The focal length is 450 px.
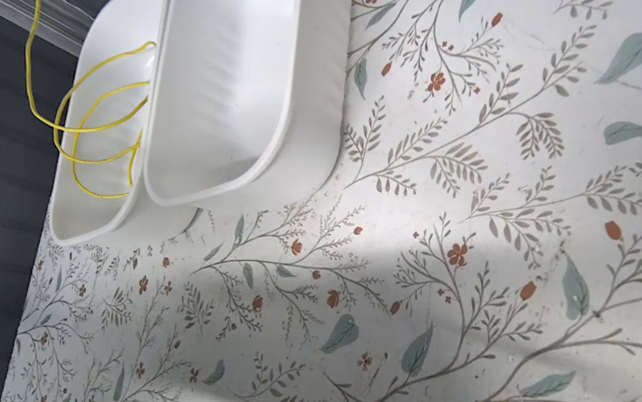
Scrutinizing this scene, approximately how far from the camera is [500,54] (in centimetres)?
27.6

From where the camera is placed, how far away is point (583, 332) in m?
0.193

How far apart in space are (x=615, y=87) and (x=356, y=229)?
177 millimetres

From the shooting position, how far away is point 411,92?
317 millimetres

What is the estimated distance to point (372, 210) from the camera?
309mm

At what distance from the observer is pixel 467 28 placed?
300mm

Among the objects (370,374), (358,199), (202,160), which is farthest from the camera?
(202,160)

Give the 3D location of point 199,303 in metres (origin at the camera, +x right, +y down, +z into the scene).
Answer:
(-0.102, 0.086, 0.413)

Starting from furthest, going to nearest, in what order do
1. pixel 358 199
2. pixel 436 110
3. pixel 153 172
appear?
pixel 153 172 > pixel 358 199 > pixel 436 110

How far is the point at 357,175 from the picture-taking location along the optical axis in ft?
1.078

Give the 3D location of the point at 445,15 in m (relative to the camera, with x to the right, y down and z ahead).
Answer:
(0.087, -0.117, 0.316)

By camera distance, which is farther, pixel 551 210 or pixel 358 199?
pixel 358 199

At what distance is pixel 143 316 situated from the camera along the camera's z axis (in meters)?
0.468

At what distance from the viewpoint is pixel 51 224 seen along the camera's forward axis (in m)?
0.492

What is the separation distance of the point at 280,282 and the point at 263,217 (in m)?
0.060

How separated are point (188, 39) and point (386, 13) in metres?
0.182

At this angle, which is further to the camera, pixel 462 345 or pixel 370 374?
pixel 370 374

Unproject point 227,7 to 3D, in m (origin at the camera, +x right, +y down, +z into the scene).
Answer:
(-0.079, -0.163, 0.471)

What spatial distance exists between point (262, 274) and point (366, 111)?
14.2cm

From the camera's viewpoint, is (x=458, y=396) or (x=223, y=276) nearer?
(x=458, y=396)

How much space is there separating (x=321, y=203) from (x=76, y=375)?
0.359 meters

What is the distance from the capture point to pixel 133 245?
49.6cm

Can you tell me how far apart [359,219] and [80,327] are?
1.282 ft
